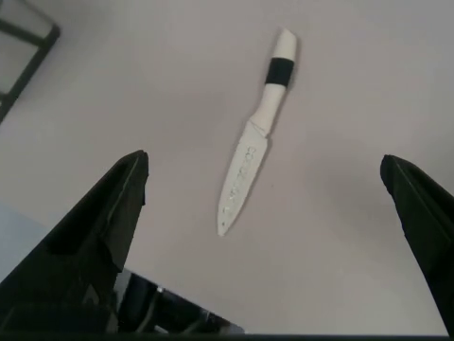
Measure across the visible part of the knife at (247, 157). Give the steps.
Actual size ≈ 20.7 cm
Edge pixels: (219, 234), (294, 35)
Size in the image = sqrt((294 - 219)^2 + (234 - 35)^2) = 213 px
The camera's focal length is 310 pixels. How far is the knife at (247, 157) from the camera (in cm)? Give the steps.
Distance from the camera = focal length * actual size / size in the image = 310 * 20.7 / 213 = 30.1 cm
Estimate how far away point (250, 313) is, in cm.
28.9
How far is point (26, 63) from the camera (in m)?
0.348
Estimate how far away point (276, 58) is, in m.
0.300
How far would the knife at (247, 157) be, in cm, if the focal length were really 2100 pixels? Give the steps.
Distance from the camera = focal length * actual size / size in the image = 2100 * 20.7 / 213 = 204.1 cm
